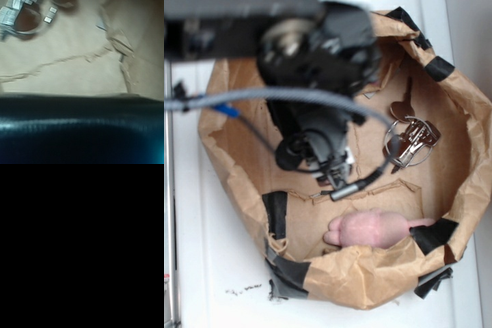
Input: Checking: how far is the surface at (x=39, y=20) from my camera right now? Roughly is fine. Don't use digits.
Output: Eighteen centimetres
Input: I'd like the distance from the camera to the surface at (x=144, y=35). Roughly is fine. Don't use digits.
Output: Eighteen centimetres
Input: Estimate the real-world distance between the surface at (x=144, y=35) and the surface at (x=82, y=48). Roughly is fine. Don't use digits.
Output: Five centimetres
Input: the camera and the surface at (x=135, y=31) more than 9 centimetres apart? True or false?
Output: True
